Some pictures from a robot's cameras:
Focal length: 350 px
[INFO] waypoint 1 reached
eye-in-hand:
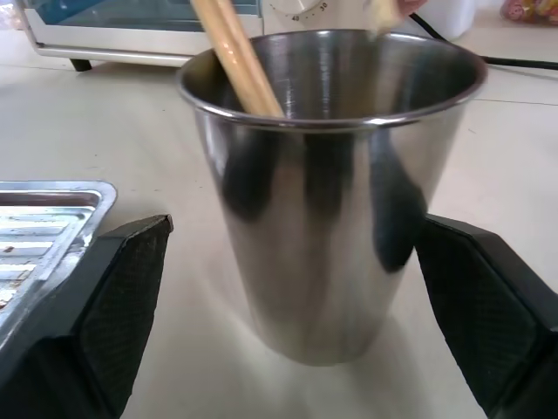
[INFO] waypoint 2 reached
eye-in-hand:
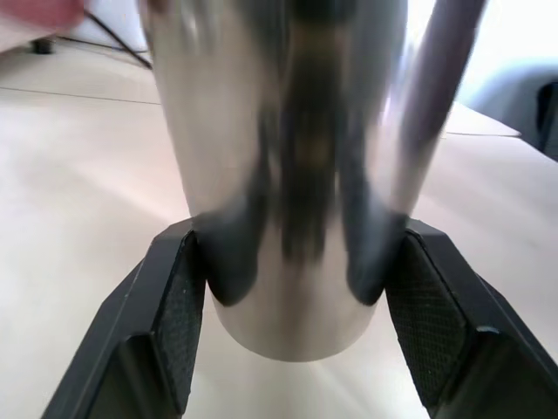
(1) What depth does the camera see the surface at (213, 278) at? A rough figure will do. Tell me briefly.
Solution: That's 83 millimetres.
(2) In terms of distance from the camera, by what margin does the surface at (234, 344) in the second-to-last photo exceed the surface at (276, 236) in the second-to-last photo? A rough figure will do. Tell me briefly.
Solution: Estimated 42 millimetres.
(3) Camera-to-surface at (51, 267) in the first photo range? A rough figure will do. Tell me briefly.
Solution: The depth is 131 millimetres.
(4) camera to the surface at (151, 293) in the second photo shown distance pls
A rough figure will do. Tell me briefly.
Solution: Roughly 61 millimetres from the viewpoint.
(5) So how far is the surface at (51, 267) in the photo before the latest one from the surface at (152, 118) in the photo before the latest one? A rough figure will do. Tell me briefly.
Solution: ~147 millimetres
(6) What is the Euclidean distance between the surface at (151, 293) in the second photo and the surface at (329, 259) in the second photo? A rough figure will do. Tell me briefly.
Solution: 33 millimetres or so.
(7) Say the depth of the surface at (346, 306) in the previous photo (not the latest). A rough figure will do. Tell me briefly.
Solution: Estimated at 86 millimetres.
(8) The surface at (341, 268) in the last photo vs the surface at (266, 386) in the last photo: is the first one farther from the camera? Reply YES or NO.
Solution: NO.
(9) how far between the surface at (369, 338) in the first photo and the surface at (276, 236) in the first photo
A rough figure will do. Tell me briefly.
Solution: Roughly 55 millimetres.
